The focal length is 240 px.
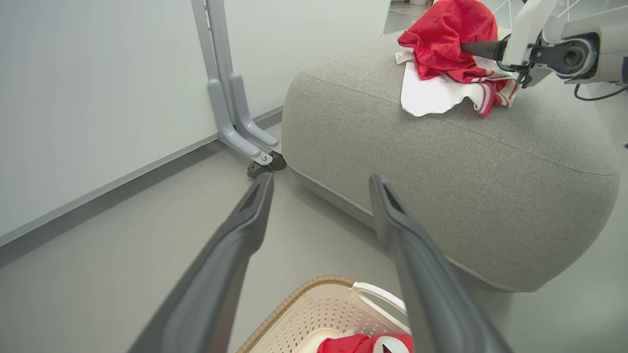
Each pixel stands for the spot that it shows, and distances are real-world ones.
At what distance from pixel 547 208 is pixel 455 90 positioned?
193 mm

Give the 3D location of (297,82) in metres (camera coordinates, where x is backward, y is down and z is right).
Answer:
(-0.475, -0.173, -0.033)

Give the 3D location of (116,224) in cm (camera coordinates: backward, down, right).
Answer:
(-54.4, 13.1, -46.3)

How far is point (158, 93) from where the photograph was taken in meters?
0.54

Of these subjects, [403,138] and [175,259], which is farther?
[175,259]

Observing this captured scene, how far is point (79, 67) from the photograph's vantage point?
41.0cm

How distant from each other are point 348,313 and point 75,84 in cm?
62.1

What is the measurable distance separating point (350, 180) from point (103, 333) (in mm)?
510

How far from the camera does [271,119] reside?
879mm

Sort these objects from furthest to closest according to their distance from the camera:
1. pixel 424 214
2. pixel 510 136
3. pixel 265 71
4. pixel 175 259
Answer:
pixel 265 71 > pixel 175 259 > pixel 424 214 > pixel 510 136

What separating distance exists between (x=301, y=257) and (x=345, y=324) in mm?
167

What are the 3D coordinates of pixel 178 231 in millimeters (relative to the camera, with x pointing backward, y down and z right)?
(-543, 144, -312)

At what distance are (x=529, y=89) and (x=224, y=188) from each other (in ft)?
2.21

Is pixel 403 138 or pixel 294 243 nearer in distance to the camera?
pixel 403 138

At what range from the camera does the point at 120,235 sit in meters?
0.53

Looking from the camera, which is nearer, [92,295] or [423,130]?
[423,130]

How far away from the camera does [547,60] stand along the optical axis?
26.5cm

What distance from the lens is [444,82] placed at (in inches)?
14.52

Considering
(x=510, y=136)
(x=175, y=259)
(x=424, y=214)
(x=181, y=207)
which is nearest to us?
(x=510, y=136)

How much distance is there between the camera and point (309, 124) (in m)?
0.46

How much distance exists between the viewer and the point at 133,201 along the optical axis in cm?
59.8

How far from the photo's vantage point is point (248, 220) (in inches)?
3.10

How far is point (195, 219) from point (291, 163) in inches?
10.54
